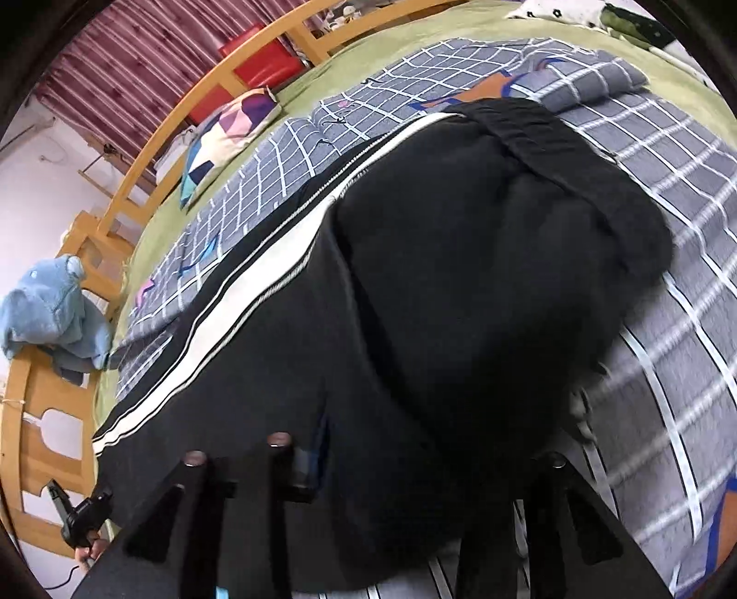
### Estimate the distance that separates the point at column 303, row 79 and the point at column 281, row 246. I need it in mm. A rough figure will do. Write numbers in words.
seven hundred fifty-three millimetres

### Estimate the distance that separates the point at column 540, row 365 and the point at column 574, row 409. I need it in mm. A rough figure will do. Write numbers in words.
forty millimetres

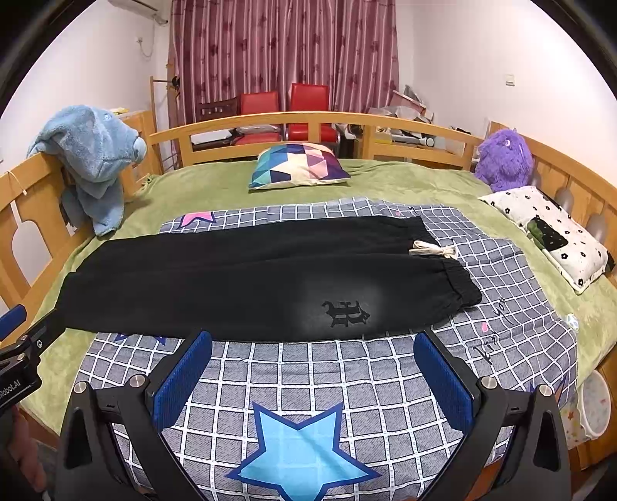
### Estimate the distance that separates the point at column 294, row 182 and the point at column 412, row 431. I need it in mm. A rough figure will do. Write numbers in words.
seven hundred eighty-seven millimetres

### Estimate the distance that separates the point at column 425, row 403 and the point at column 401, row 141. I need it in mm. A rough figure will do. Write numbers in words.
two thousand ninety-eight millimetres

